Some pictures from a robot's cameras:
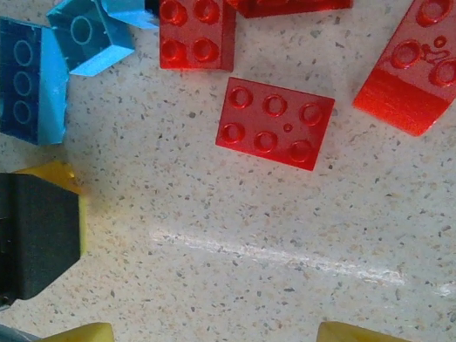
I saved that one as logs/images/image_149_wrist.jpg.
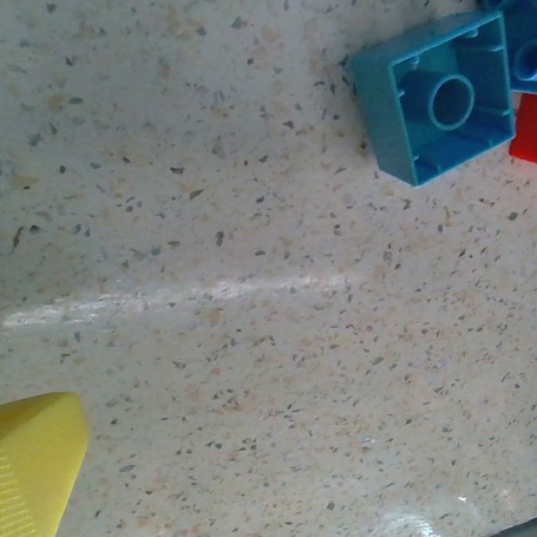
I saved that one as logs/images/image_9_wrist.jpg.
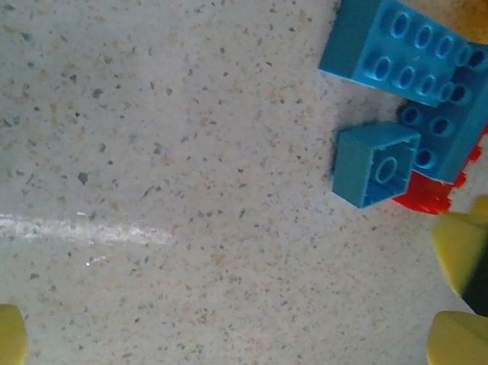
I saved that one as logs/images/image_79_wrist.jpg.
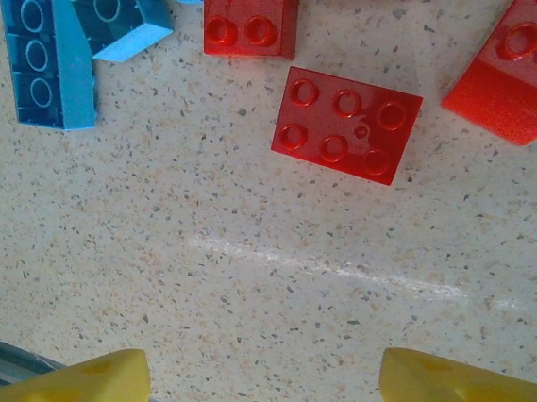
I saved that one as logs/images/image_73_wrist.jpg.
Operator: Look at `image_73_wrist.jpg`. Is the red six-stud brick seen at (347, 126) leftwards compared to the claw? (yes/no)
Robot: No.
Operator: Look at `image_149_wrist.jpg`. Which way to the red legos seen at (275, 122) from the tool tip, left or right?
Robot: right
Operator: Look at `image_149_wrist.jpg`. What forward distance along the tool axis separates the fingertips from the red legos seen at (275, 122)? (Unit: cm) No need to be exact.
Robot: 8
